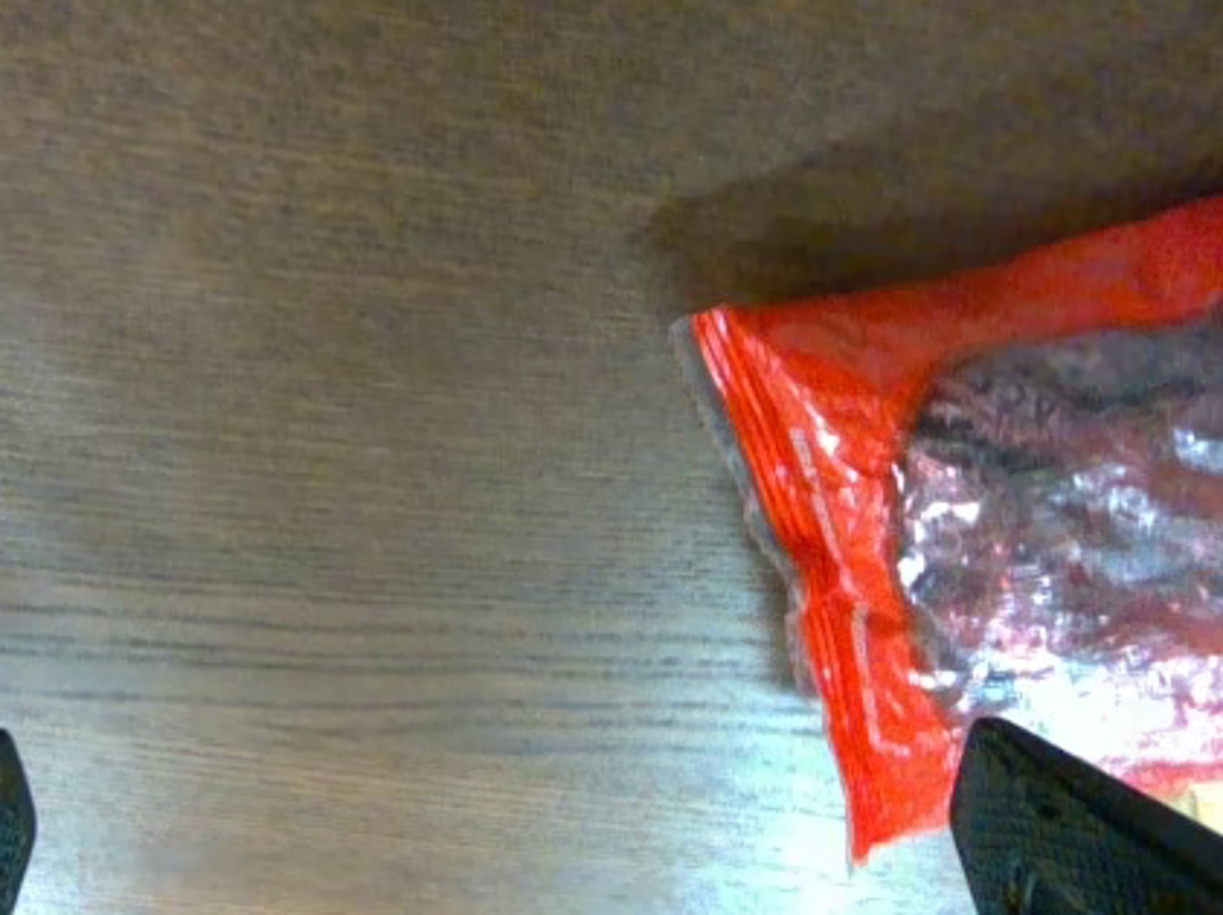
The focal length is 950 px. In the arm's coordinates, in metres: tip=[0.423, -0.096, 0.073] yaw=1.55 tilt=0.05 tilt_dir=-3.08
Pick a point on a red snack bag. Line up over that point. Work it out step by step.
Red snack bag: pixel (1082, 454)
Going straight down, the gripper lands at: (496, 452)
Error right in the image ≈ 0.086 m
Error up in the image ≈ 0.014 m
Image right, in the arm's axes = (cos(yaw), sin(yaw)) = (cos(1.55), sin(1.55)) = (0.021, 1.000)
Image up, in the arm's axes = (-sin(yaw), cos(yaw)) = (-1.000, 0.021)
Move = error right · image right + error up · image up = 0.086 · (0.021, 1.000) + 0.014 · (-1.000, 0.021) = (-0.012, 0.086) m
Target = tip + move = (0.423, -0.096) + (-0.012, 0.086) = (0.411, -0.010) m
Distance to move = √((-0.012)² + 0.086²) = 0.087 m
Lined up before moving (within 0.02 m)? 0.087 ≥ 0.02, so no
